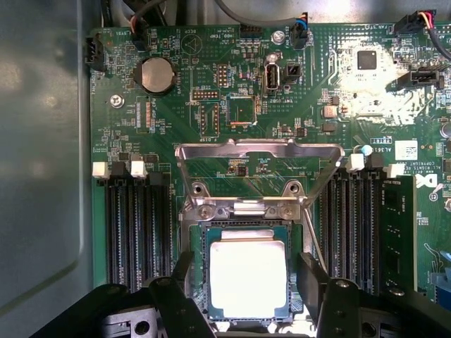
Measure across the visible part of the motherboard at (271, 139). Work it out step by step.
True size: about 17.0 cm
Edge pixels: (268, 28), (276, 319)
Apparent size = sqrt((276 - 268)^2 + (319 - 28)^2) = 291 px
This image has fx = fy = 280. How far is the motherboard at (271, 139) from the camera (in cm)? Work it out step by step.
Distance = focal length * true size / apparent size = 280 * 17.0 / 291 = 16.4 cm
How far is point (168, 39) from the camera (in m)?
0.164
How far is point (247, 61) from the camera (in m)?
0.163
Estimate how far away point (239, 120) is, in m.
0.164
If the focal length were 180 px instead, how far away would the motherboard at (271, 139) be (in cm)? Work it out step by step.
Distance = focal length * true size / apparent size = 180 * 17.0 / 291 = 10.5 cm
